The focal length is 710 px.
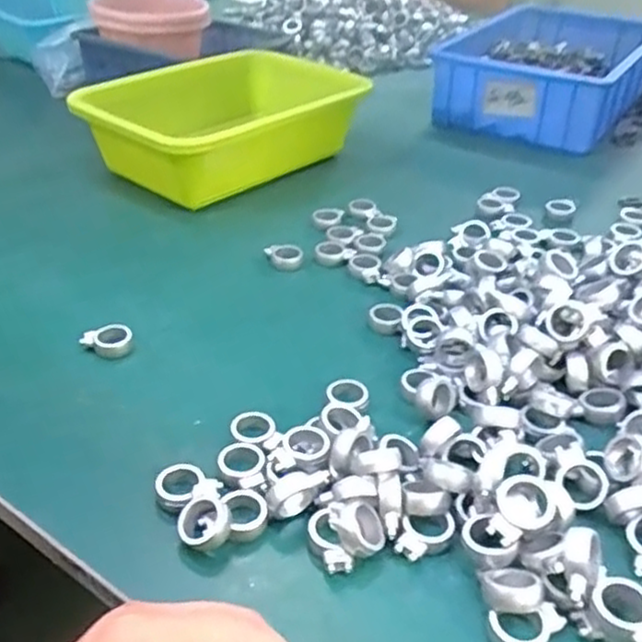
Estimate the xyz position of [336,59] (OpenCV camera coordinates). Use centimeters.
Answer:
(2.2, -37.6, 103.1)

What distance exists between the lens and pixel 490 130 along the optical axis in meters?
0.84

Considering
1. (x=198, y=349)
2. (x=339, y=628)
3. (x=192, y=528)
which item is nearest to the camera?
(x=339, y=628)

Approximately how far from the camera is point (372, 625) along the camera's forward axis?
1.035 ft

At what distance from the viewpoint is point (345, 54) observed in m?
1.04

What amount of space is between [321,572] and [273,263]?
0.960ft

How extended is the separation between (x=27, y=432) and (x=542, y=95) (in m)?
0.64

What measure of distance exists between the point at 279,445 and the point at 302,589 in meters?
0.08

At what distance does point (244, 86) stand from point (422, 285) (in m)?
0.38

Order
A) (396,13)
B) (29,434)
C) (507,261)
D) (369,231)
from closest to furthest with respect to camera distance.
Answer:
1. (29,434)
2. (507,261)
3. (369,231)
4. (396,13)

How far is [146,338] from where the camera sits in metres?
0.48

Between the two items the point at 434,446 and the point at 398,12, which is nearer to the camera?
the point at 434,446

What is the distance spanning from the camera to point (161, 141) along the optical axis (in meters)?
0.58

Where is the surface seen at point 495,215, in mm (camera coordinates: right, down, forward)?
(159, -96, 656)

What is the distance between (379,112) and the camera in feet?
2.94

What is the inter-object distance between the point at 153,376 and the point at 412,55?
2.675 ft

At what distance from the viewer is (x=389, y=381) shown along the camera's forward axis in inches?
17.73

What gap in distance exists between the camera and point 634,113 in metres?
0.88

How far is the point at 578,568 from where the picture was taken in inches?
12.30

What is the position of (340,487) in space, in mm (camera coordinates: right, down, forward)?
(10, 84, 355)

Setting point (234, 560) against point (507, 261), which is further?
point (507, 261)

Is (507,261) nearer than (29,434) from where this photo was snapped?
No
